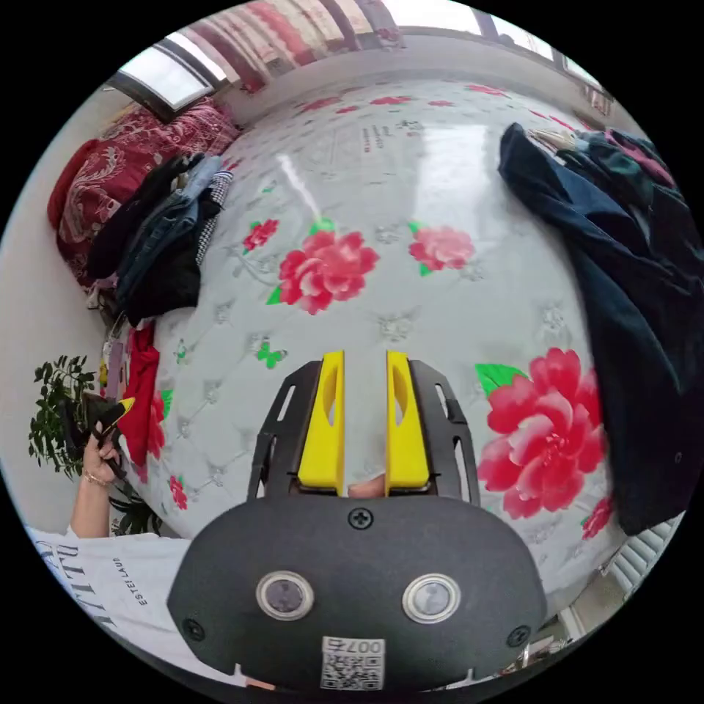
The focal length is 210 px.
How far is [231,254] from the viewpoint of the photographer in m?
0.36

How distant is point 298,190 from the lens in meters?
0.34

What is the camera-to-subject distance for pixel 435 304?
223 mm

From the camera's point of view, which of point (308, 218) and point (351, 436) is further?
point (308, 218)

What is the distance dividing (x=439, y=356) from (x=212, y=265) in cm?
49.0

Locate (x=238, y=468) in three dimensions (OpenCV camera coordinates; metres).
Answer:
(-0.179, 0.166, 0.267)

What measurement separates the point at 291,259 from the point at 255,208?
9.43 inches

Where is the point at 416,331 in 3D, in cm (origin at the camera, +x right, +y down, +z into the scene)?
(6.9, -3.3, 22.5)

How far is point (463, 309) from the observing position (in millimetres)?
213

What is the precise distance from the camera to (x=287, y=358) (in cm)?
26.9

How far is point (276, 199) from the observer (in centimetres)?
35.2

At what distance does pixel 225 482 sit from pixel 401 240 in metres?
0.46

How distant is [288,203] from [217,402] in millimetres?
399

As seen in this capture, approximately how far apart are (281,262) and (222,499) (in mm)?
416

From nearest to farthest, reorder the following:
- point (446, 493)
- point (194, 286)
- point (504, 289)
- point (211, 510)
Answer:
point (446, 493) < point (504, 289) < point (211, 510) < point (194, 286)

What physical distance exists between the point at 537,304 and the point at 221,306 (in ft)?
1.61

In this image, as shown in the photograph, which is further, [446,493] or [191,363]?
[191,363]

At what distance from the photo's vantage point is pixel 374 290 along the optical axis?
9.78 inches

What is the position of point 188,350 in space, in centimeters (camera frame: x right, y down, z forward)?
(-33.9, -2.1, 34.5)

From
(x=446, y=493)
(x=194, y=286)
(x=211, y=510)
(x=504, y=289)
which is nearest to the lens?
(x=446, y=493)

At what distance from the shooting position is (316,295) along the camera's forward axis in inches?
10.71

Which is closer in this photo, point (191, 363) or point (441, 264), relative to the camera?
point (441, 264)

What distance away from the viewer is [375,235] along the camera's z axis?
26.2 cm
